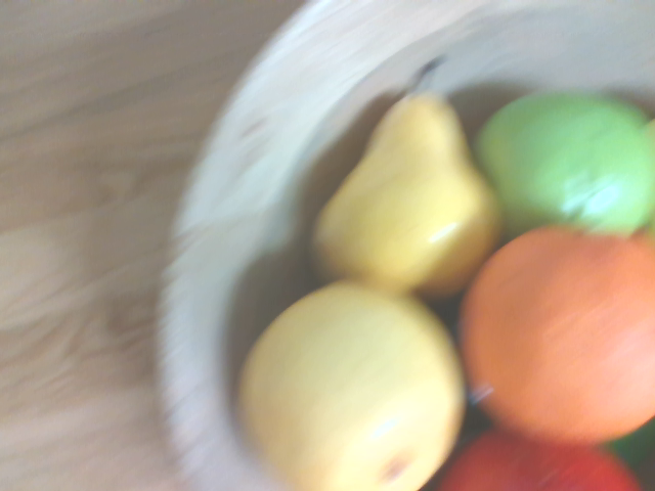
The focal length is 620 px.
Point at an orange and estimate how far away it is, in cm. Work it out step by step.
Pixel: (558, 309)
Edge pixels: (558, 228), (558, 440)
Span in the image = 440 - 228 = 212 px
True span ≈ 7.2 cm
Depth = focal length × true span / span in the image = 620 × 7.2 / 212 = 21.1 cm
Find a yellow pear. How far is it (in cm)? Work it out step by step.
Pixel: (410, 222)
Edge pixels: (355, 169), (487, 255)
Span in the image = √((487 - 355)² + (255 - 169)²) = 158 px
True span ≈ 6.4 cm
Depth = focal length × true span / span in the image = 620 × 6.4 / 158 = 25.1 cm
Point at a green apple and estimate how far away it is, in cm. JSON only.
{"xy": [565, 158], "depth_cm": 24.1}
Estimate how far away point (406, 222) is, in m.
0.235
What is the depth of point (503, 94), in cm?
28.8
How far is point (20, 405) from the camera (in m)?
0.307
